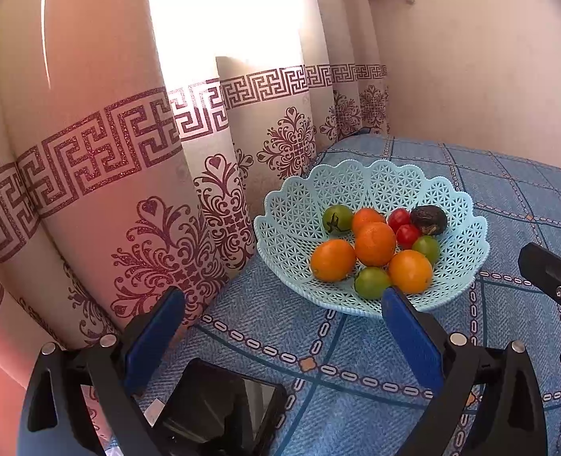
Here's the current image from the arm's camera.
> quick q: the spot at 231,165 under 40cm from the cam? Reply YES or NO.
YES
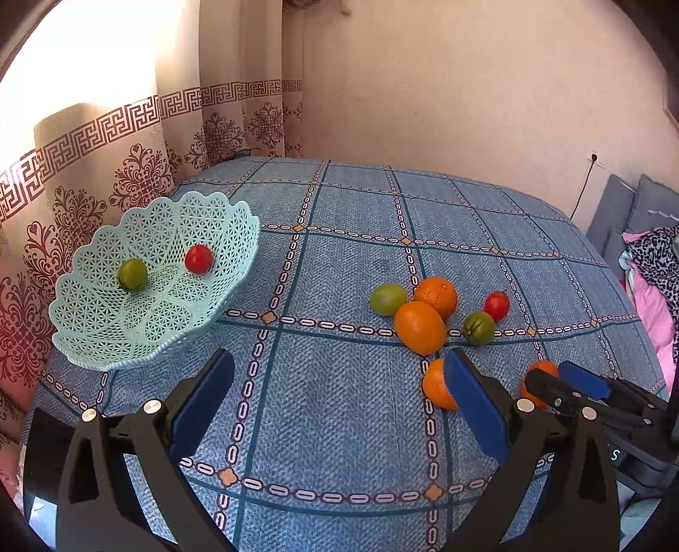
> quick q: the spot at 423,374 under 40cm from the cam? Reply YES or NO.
YES
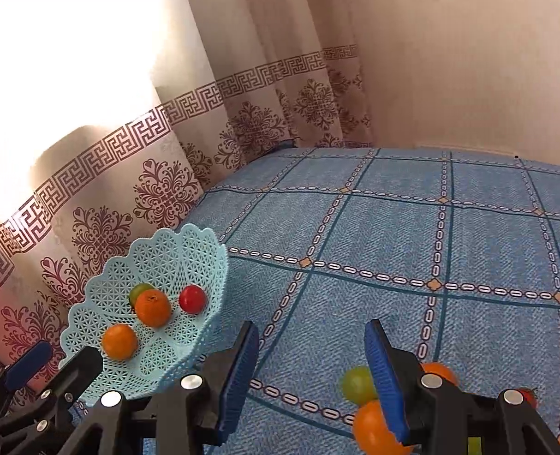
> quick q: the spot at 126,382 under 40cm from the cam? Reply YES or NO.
YES
